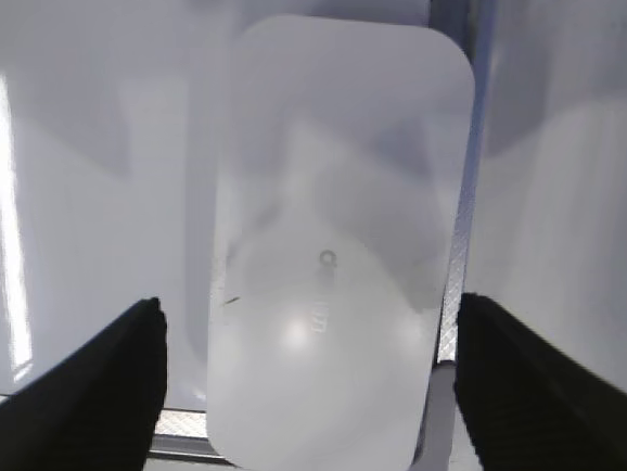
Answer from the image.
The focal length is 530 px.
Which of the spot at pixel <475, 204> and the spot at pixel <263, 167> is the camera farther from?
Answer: The spot at pixel <475, 204> is further away.
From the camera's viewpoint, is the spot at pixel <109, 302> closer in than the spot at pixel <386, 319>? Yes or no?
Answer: no
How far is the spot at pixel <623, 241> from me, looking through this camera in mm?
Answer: That's 171 mm.
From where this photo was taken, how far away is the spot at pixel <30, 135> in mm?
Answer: Roughly 174 mm.
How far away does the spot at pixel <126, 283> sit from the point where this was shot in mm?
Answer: About 186 mm.
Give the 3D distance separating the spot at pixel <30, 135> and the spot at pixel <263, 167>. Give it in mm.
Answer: Around 92 mm.
